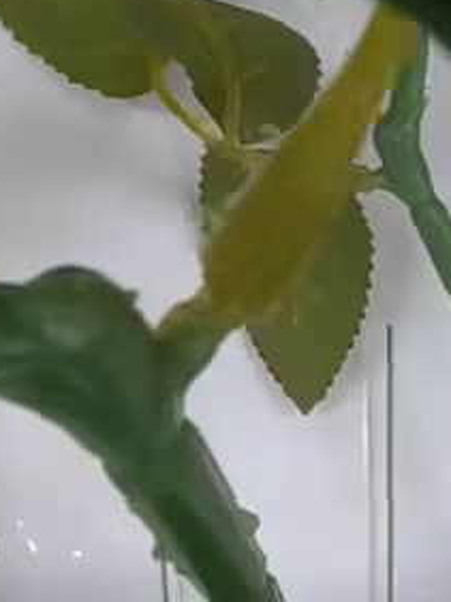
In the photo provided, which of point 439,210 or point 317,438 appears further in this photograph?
point 317,438

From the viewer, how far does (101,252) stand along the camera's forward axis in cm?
17.7

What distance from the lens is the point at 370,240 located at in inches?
6.53

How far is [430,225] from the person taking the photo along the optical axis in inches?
6.51

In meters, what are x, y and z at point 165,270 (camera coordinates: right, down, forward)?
(-0.012, -0.007, 0.177)

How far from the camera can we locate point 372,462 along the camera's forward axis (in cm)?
18.7

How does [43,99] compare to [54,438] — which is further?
[54,438]

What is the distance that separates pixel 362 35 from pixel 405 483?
0.10 meters

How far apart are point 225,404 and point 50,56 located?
3.21 inches

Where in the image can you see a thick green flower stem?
(88, 366)

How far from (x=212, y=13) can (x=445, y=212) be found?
61 millimetres

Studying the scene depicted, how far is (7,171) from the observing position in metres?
0.17

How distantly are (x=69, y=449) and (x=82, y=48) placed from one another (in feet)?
0.29

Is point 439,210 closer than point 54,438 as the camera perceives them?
Yes

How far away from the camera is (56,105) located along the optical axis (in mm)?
169

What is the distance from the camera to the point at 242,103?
0.16 metres

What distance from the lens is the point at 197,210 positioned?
6.81 inches

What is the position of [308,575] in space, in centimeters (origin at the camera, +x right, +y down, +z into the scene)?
(1.9, 6.2, 19.6)
